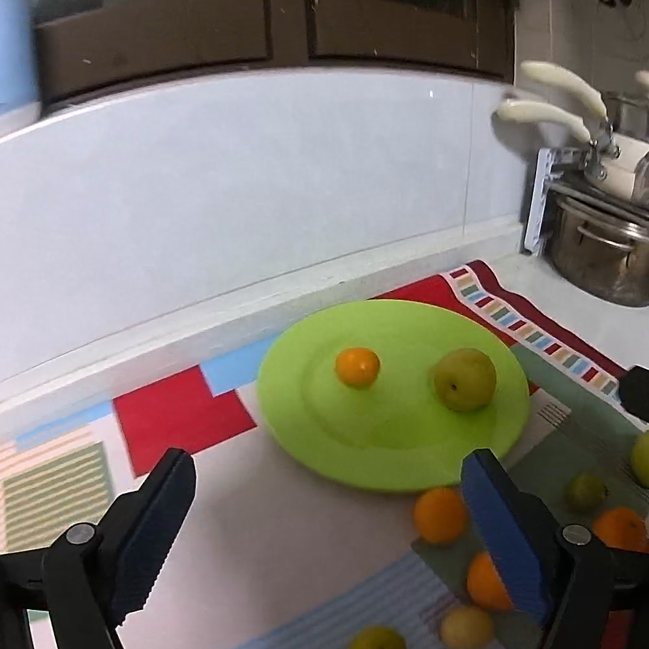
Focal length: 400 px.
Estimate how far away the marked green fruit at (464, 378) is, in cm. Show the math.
Actual span ≈ 4.7 cm
Edges: (458, 349), (471, 410)
Span in the image = √((471 − 458)² + (410 − 349)²) = 62 px
Distance = focal length × actual span ÷ span in the image = 400 × 4.7 ÷ 62 = 30.3 cm
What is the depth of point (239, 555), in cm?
21.8
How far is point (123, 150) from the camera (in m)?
0.237
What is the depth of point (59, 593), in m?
0.050
